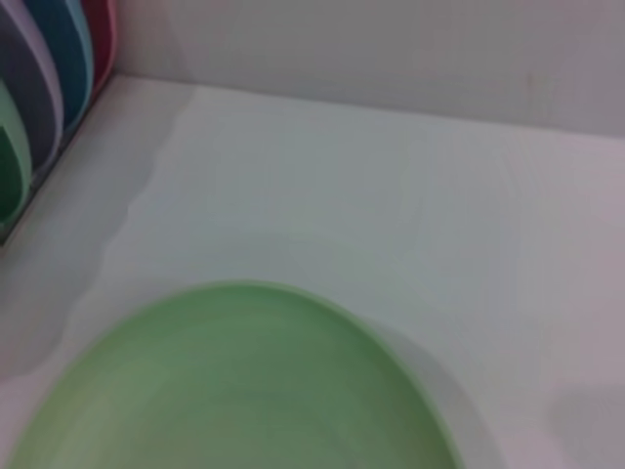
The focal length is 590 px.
Is there a plate in view? Reply YES or NO.

YES

Work out how far the spot at pixel (163,448) is from the camera's viewpoint.

27.7 centimetres

Roughly how far is the spot at pixel (595,165) from the spot at pixel (497,78) in the actual scene?

8.4 centimetres

